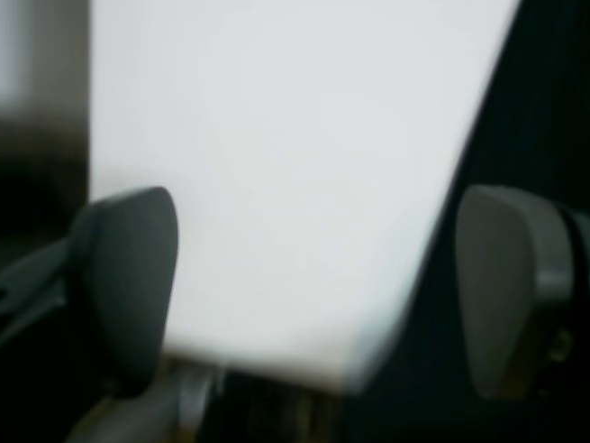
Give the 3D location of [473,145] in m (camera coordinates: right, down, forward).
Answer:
(0.079, -0.033, 0.213)

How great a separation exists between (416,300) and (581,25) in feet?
0.44

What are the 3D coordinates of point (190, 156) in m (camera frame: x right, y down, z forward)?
(-0.057, -0.035, 0.280)

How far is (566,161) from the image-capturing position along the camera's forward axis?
20.6cm

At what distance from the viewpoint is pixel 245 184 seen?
10.46 inches

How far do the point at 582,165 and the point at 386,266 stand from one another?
96 mm

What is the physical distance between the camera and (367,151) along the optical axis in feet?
0.77

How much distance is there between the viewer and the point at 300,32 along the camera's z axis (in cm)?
24.8

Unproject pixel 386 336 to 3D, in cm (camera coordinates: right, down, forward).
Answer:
(4.5, 5.7, 23.5)

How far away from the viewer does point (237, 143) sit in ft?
0.88

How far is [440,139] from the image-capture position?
219mm

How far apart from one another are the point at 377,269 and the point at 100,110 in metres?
0.19

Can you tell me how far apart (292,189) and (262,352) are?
90 mm

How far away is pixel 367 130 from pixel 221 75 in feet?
0.29

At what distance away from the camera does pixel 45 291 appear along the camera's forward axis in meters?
0.07

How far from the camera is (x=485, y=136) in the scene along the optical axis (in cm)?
21.1

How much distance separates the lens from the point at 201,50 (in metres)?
0.27

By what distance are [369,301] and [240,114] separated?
0.12 m
